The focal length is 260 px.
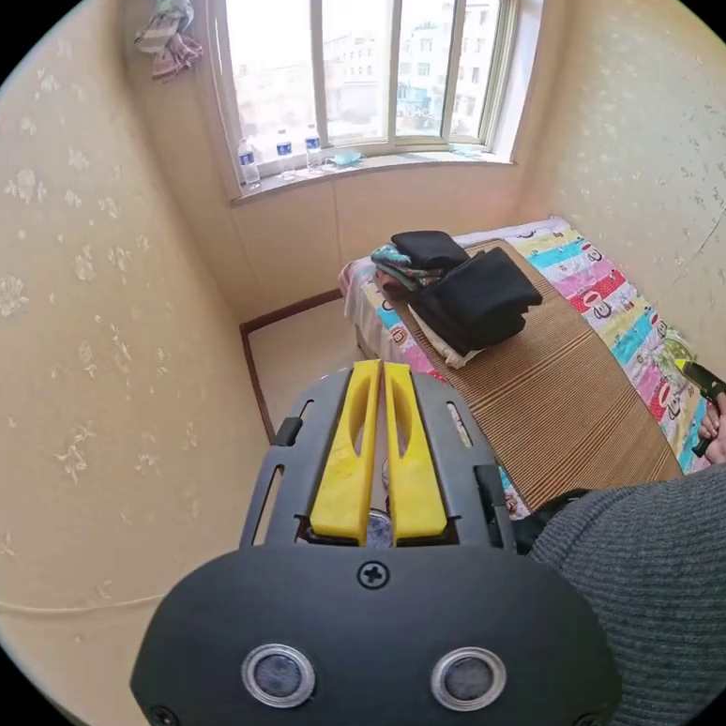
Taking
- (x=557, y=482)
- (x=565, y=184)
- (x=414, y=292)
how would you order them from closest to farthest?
(x=557, y=482), (x=414, y=292), (x=565, y=184)

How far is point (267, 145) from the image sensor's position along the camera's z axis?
0.980m

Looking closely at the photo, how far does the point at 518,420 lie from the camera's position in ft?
2.295

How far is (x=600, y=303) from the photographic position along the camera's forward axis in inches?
37.08

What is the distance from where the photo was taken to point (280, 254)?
1345 mm

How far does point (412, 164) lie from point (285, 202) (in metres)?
0.689

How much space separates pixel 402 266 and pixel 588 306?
92.1cm

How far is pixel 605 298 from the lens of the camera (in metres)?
0.958

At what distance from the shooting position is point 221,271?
126.6 cm

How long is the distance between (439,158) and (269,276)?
1.178 metres

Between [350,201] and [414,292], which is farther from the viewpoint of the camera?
[350,201]

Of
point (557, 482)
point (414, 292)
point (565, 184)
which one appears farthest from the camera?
point (565, 184)

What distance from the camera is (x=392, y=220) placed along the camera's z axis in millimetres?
1438

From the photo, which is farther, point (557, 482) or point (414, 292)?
point (414, 292)

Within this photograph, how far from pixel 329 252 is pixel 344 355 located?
0.609 metres

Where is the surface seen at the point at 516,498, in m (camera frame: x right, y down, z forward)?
(0.417, 0.376, 0.592)

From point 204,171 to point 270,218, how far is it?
1.324 ft

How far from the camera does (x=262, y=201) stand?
3.520 ft

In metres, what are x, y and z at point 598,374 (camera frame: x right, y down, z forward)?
(0.896, 0.041, 0.754)

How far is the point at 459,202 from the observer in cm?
146.6

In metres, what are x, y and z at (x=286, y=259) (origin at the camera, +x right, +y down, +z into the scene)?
(-0.432, -0.572, 1.382)

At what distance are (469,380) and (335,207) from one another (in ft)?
3.598

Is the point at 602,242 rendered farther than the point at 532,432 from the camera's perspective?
Yes
